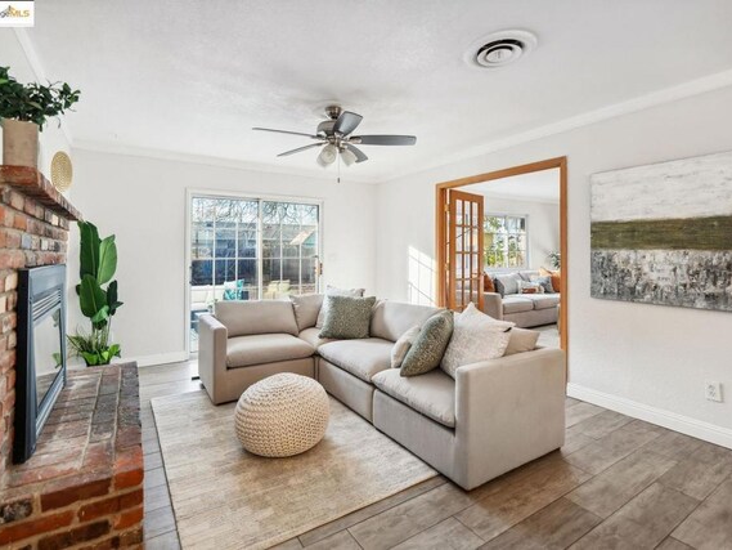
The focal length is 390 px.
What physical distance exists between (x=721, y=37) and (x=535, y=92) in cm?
102

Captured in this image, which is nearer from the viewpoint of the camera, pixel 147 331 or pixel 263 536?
pixel 263 536

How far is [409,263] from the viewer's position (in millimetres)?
5516

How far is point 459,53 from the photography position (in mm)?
2339

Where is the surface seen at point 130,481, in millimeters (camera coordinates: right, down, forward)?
(-871, 762, 1425)

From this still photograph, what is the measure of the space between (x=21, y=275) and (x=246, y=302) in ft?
8.19

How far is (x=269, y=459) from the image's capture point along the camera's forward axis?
238 centimetres

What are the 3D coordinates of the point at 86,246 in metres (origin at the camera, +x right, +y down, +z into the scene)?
(-2.57, -0.26, 3.55)

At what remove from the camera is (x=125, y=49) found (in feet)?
7.64

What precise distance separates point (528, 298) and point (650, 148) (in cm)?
405

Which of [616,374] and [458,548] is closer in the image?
[458,548]

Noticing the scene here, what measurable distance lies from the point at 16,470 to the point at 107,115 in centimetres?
309

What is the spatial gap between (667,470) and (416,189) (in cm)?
404

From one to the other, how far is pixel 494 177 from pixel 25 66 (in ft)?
12.9

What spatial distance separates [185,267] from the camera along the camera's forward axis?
15.4ft

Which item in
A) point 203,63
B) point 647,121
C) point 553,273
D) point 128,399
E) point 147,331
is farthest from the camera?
point 553,273

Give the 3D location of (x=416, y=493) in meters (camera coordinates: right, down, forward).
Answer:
(0.27, 1.16, 2.05)

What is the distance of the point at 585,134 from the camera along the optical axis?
132 inches

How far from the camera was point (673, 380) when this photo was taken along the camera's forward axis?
284cm

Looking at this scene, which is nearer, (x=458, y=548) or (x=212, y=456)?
(x=458, y=548)

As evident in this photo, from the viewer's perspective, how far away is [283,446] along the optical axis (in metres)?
2.34

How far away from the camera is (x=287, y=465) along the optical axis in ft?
7.55

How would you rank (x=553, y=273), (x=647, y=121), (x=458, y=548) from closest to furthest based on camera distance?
(x=458, y=548) → (x=647, y=121) → (x=553, y=273)
